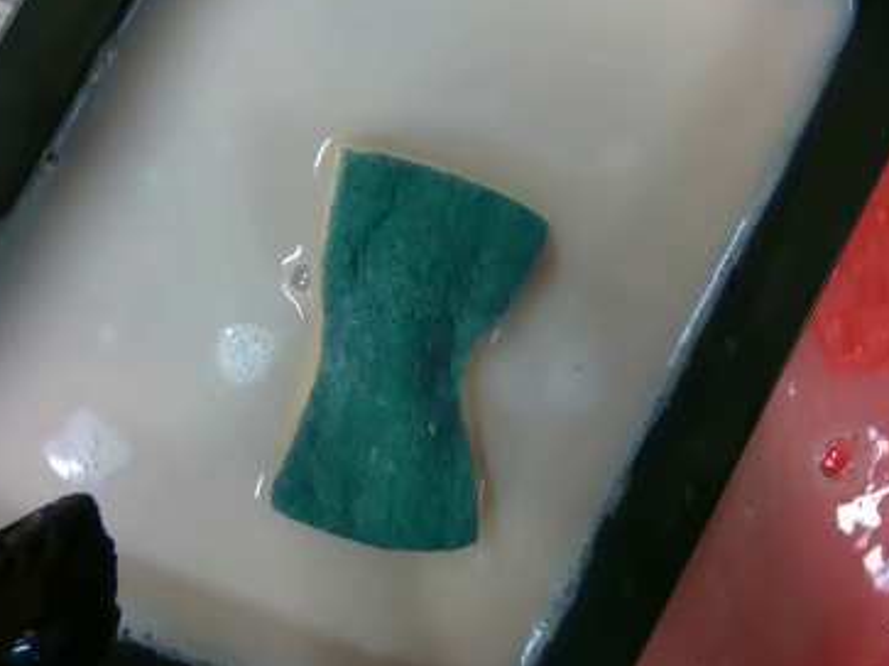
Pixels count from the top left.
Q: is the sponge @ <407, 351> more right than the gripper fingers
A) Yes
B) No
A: B) No
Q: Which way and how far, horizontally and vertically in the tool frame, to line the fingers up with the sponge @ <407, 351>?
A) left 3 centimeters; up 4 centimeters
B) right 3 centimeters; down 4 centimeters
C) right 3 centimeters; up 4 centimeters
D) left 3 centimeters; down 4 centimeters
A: D) left 3 centimeters; down 4 centimeters
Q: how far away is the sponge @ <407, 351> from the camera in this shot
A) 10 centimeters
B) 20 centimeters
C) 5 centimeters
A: B) 20 centimeters
